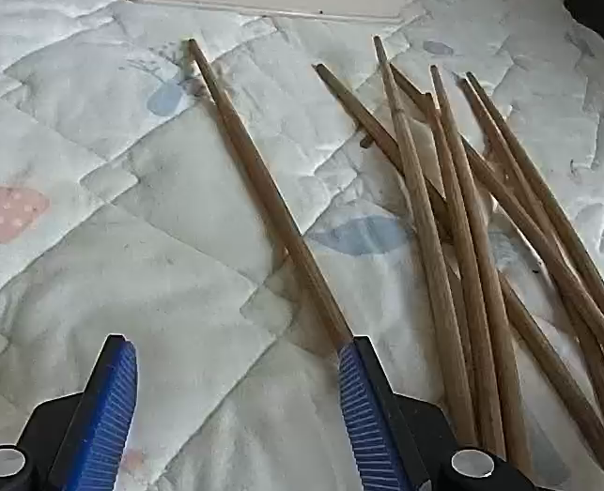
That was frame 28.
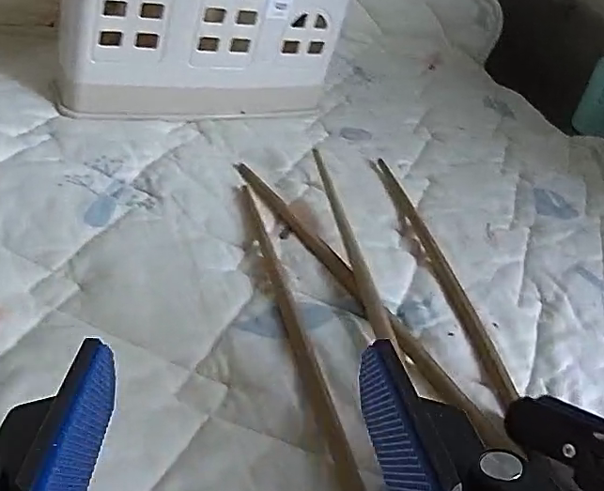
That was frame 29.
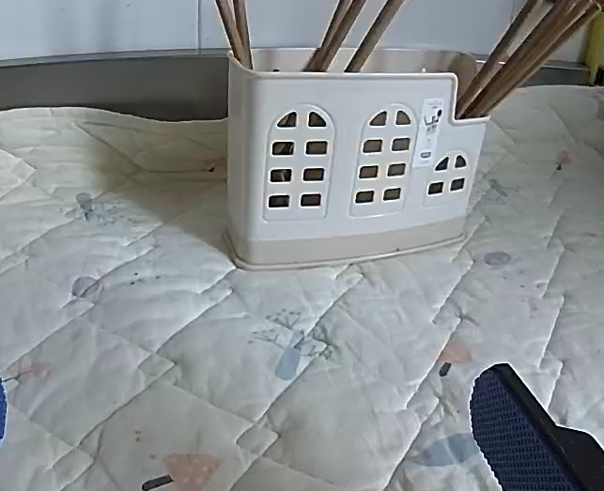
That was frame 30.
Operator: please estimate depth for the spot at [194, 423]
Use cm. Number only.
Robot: 28.6
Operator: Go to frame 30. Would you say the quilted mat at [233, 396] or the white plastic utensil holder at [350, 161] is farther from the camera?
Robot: white plastic utensil holder
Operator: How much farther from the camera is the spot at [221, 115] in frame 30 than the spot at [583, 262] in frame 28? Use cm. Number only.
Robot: 26.2
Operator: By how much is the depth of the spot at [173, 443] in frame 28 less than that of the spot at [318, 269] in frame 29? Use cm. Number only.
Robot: 13.4
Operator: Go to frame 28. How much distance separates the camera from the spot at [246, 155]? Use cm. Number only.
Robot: 23.0
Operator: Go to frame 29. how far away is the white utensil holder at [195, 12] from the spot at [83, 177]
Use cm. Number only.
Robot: 12.3
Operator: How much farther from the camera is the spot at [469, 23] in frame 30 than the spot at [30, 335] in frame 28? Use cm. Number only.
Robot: 40.3
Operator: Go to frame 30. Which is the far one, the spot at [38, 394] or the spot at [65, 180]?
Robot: spot at [65, 180]
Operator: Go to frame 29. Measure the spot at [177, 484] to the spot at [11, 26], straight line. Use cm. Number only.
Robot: 39.4
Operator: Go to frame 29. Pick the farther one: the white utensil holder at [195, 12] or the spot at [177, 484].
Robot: white utensil holder at [195, 12]
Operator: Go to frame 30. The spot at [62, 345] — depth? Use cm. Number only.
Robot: 32.0
